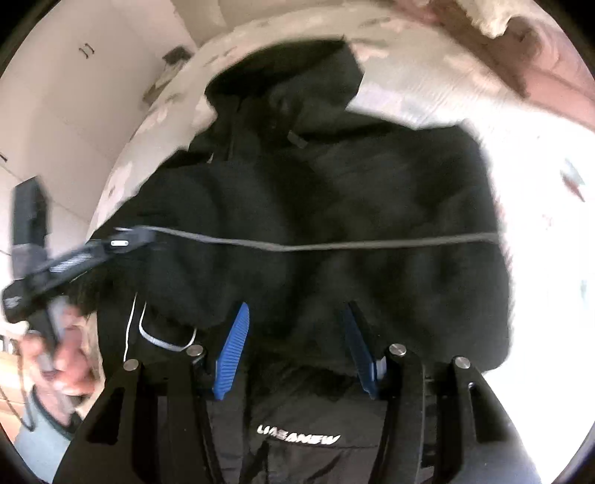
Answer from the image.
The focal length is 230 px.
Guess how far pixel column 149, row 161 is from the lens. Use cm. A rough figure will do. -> 43
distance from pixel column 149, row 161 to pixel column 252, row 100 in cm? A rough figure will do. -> 31
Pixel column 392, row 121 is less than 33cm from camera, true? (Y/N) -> Y
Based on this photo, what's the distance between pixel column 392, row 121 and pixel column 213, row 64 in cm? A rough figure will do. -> 76
